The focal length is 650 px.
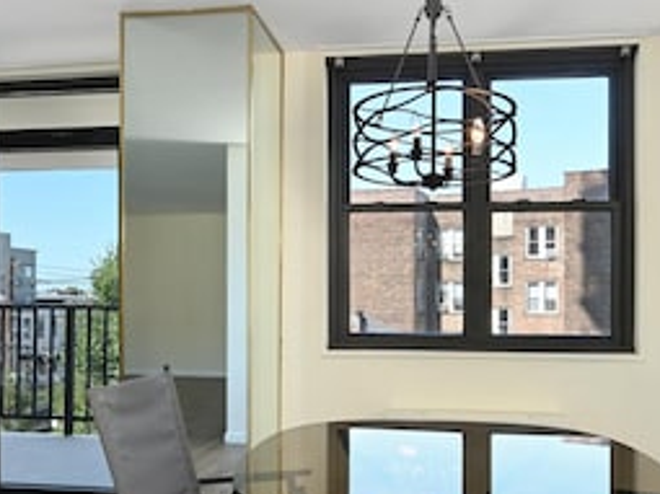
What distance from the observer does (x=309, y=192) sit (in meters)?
3.57

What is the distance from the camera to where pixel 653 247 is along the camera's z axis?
3.28m

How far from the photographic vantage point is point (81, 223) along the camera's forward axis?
3.92 metres

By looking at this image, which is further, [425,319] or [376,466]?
[425,319]

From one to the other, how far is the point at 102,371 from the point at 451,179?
2940 millimetres

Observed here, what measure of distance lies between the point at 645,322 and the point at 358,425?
5.49 feet

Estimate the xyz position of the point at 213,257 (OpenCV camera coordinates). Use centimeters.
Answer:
(-56, 7, 320)

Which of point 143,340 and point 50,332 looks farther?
point 50,332

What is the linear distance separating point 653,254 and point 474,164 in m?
1.42

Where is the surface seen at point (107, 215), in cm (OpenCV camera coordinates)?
(-130, -16, 390)

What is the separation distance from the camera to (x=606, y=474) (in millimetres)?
1897

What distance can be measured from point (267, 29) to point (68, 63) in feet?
4.12

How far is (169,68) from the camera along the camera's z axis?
10.5 feet

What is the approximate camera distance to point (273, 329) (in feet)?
11.0

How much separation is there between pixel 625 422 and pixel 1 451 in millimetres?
3552

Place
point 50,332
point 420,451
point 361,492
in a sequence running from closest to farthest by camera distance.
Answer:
point 361,492, point 420,451, point 50,332

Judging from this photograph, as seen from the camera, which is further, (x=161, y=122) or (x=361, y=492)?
(x=161, y=122)

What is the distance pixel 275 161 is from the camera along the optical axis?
11.5 ft

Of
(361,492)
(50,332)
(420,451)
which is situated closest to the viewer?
(361,492)

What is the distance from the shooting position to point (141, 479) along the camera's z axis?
80.7 inches

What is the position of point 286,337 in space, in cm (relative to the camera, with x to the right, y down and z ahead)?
(-23, 50, 350)

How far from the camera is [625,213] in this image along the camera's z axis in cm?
339

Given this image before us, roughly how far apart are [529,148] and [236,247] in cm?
166
